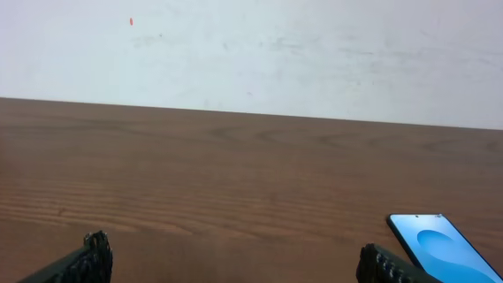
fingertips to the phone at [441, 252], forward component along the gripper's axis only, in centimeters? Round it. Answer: 16 centimeters
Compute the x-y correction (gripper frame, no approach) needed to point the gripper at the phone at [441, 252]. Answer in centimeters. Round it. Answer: 23 centimeters to the right, 15 centimeters down
